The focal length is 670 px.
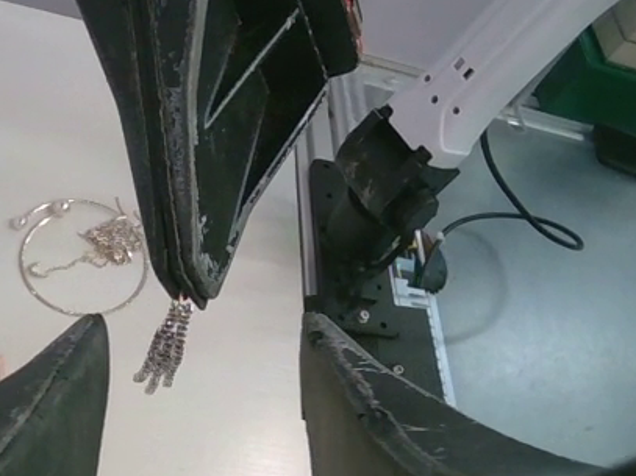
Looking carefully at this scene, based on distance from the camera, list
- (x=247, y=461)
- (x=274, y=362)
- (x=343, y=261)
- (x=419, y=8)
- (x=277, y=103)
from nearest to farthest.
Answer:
(x=277, y=103), (x=247, y=461), (x=274, y=362), (x=343, y=261), (x=419, y=8)

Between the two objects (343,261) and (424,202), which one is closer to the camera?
(424,202)

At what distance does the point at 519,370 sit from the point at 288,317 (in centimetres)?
22.0

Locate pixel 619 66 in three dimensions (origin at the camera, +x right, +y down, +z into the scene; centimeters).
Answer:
(36.2, -21.0, 89.0)

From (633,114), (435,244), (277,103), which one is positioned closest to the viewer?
(277,103)

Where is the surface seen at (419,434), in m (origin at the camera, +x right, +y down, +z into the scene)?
(0.012, 0.024, 0.084)

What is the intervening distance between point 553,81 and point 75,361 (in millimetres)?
908

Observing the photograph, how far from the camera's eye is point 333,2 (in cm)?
17.8

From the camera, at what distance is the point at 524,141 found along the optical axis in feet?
2.887

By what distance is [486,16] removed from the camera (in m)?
0.497

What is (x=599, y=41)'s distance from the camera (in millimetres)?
899

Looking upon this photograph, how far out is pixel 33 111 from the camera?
23.73 inches

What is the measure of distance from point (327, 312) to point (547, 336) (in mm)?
233

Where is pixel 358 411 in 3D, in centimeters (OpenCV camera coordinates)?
(0.5, 2.3, 9.2)

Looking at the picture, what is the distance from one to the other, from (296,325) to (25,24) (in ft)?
1.399

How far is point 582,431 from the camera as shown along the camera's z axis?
0.624 meters

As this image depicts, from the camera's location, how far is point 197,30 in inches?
5.47

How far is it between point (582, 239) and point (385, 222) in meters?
0.333

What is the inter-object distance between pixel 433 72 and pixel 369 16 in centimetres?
34.0

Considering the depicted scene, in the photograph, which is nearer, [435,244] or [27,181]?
[27,181]

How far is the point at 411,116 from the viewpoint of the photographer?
52.4cm

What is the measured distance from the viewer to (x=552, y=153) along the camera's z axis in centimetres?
88.7

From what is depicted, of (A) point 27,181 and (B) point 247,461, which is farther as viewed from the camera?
(A) point 27,181
